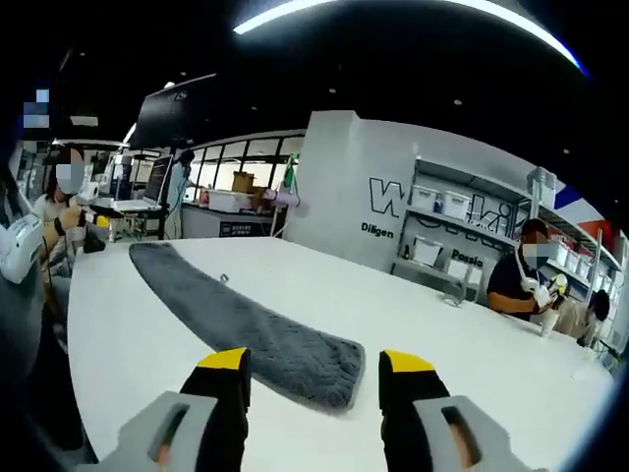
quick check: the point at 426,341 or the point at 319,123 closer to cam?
The point at 426,341

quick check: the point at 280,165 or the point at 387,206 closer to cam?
The point at 387,206

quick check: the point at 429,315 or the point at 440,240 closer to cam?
The point at 429,315

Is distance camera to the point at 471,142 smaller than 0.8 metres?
No

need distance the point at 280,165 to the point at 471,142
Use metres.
3.51 metres

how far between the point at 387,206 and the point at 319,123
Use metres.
1.64 metres

